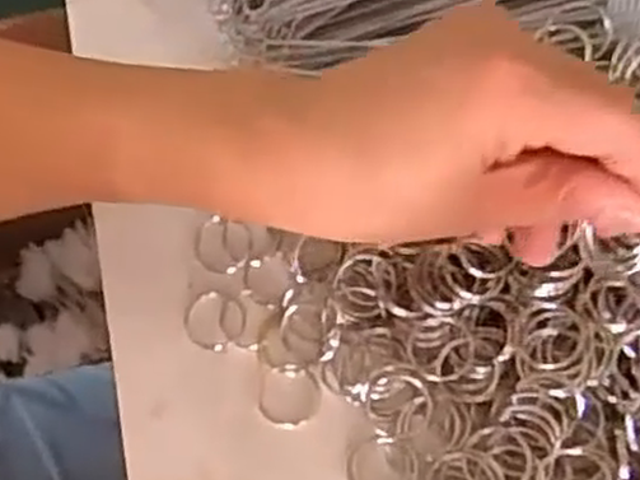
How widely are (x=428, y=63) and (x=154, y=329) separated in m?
0.165

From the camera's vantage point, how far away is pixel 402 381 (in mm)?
367

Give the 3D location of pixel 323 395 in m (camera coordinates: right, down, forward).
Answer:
(0.001, 0.061, 0.372)

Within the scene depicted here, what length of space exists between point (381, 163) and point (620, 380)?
0.461 feet

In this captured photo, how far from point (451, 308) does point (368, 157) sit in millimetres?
104

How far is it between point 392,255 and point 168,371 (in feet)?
0.324

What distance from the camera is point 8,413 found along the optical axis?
0.444 metres

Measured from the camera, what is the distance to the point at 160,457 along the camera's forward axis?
36.1 cm

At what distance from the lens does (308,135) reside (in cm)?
28.9

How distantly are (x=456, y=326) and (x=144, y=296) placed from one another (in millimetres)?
124

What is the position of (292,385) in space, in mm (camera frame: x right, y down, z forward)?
(-11, 57, 373)

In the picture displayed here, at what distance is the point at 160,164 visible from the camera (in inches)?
12.09

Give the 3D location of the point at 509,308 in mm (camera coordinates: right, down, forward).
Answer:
(70, 26, 368)

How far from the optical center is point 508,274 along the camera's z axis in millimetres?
367

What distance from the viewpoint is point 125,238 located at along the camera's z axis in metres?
0.394

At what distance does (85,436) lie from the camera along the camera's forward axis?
434 mm

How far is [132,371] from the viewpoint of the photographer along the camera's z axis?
374 mm
